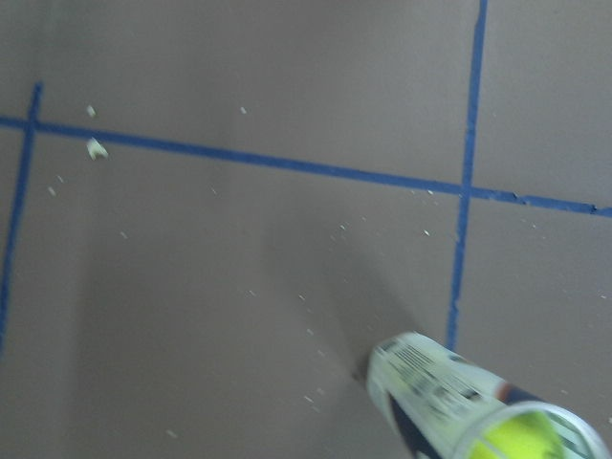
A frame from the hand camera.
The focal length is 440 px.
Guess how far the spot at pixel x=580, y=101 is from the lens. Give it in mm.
425 mm
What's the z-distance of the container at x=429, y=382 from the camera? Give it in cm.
25.9 cm
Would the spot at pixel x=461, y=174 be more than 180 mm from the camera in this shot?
yes
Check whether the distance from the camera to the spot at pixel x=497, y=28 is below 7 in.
no
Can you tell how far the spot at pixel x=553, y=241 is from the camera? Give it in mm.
417 mm
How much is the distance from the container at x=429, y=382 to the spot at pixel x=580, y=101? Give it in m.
0.331 m
